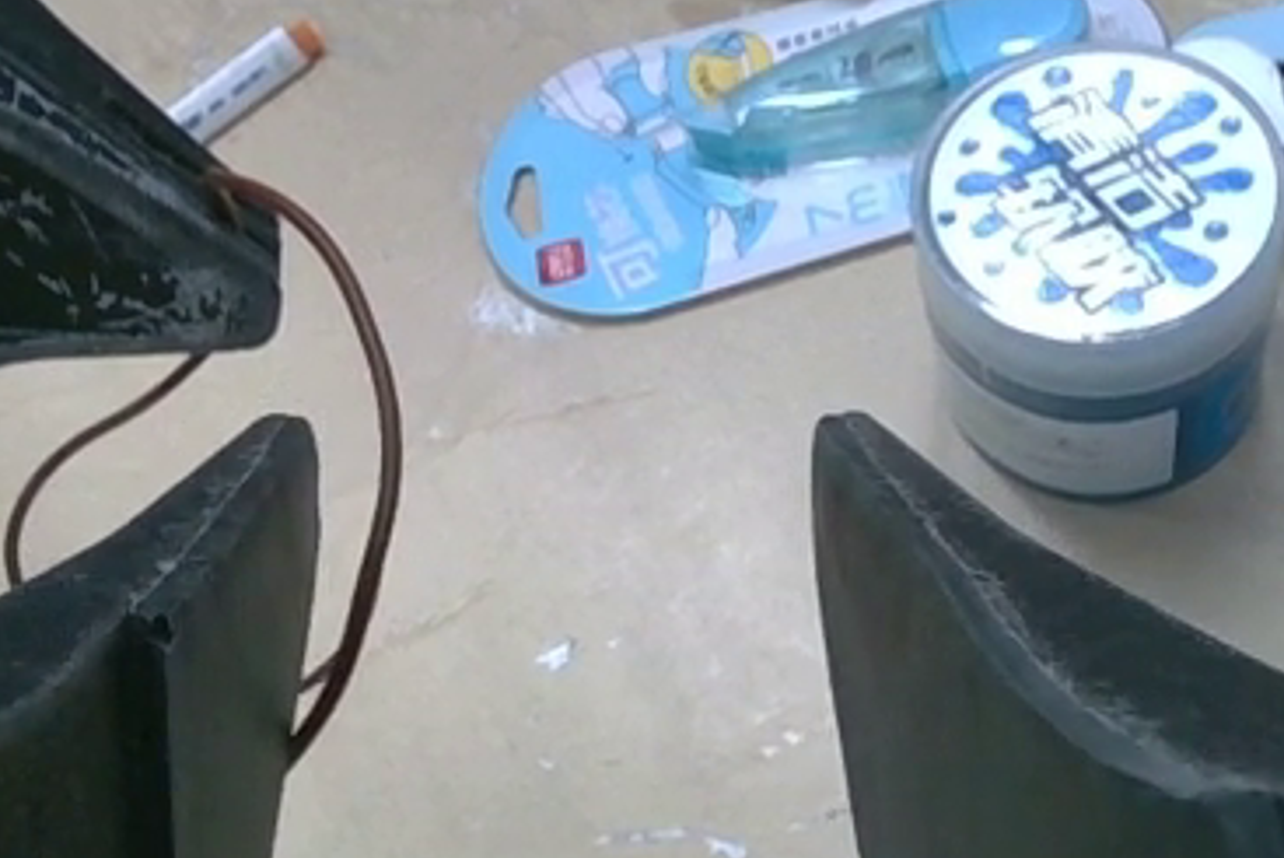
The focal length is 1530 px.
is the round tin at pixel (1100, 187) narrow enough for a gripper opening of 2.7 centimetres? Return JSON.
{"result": false}
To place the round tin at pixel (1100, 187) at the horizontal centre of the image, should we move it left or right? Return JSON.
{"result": "left"}
